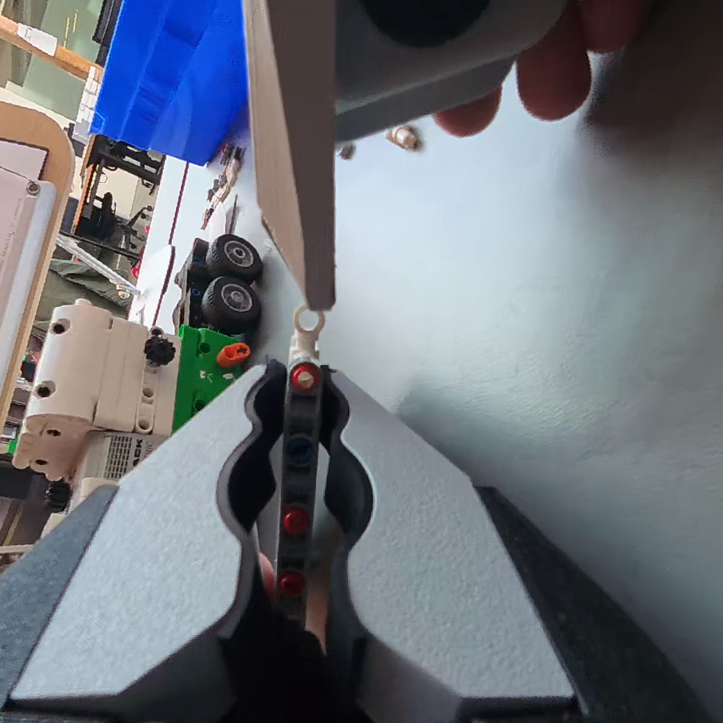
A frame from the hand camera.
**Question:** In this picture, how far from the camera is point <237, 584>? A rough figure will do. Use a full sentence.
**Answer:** The camera sees point <237, 584> at a depth of 7 centimeters.

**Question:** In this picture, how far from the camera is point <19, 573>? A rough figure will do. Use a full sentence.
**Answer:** The camera sees point <19, 573> at a depth of 7 centimeters.

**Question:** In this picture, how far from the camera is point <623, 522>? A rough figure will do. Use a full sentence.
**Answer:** The camera sees point <623, 522> at a depth of 11 centimeters.

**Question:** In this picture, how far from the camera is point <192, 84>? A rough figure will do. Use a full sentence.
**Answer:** The camera sees point <192, 84> at a depth of 45 centimeters.

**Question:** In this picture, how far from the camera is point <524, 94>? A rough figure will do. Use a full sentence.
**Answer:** The camera sees point <524, 94> at a depth of 15 centimeters.

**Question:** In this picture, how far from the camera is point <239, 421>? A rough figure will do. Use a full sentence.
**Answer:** The camera sees point <239, 421> at a depth of 11 centimeters.

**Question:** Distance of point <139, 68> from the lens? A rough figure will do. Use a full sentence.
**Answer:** From where the picture was taken, point <139, 68> is about 43 centimeters away.

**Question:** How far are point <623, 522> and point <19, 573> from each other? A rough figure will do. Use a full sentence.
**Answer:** The Euclidean distance from point <623, 522> to point <19, 573> measures 10 centimeters.

